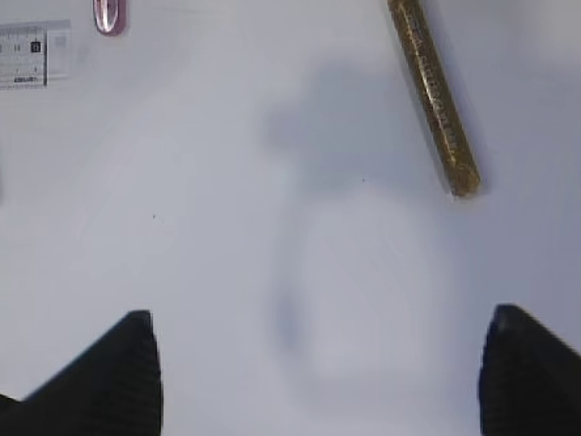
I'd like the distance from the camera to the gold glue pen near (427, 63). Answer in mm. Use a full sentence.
Measured from the camera, the gold glue pen near (427, 63) is 290 millimeters away.
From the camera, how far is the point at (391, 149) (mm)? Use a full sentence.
Seen from the camera, the point at (391, 149) lies at a depth of 305 millimeters.
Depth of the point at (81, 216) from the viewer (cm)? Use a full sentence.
The point at (81, 216) sits 32.7 centimeters from the camera.
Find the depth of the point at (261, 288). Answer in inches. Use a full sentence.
The depth of the point at (261, 288) is 12.4 inches.
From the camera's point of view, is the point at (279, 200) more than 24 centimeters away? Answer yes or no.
yes
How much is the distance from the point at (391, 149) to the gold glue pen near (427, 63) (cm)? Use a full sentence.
The direct distance between the point at (391, 149) and the gold glue pen near (427, 63) works out to 4.3 centimeters.
